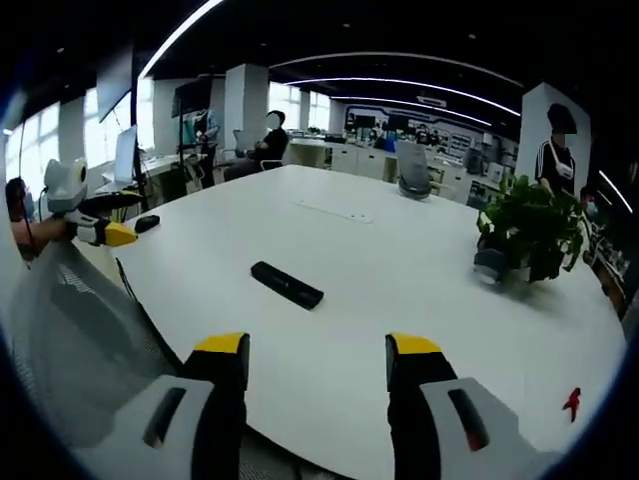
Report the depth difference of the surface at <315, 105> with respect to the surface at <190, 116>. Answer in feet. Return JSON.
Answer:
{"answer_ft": 11.4}
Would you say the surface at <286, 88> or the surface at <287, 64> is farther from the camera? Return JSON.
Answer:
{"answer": "surface at <286, 88>"}
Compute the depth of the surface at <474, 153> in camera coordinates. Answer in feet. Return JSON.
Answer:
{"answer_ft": 7.4}
